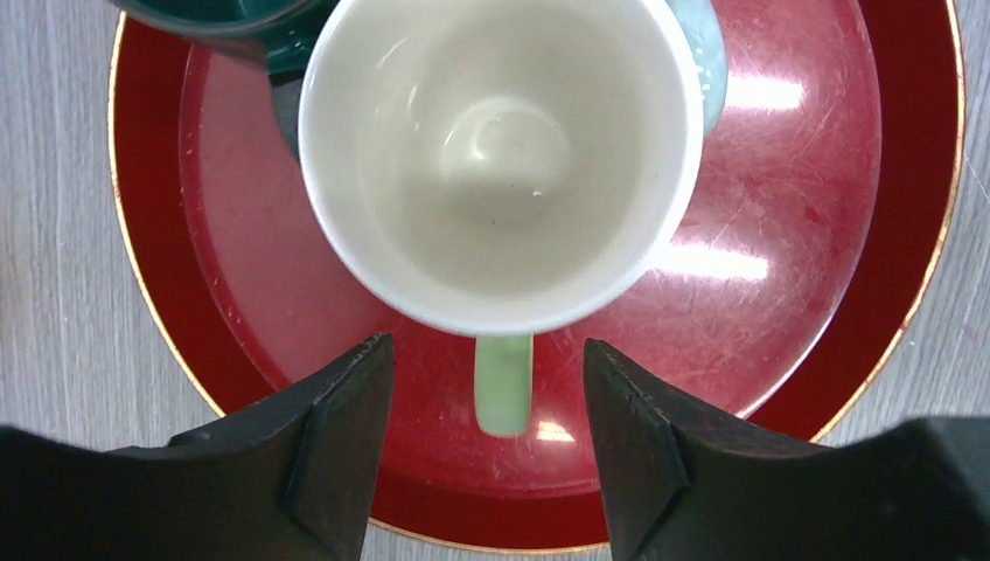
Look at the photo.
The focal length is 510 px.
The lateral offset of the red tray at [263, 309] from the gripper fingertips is 0.10 meters left.
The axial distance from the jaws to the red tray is 0.05 meters.
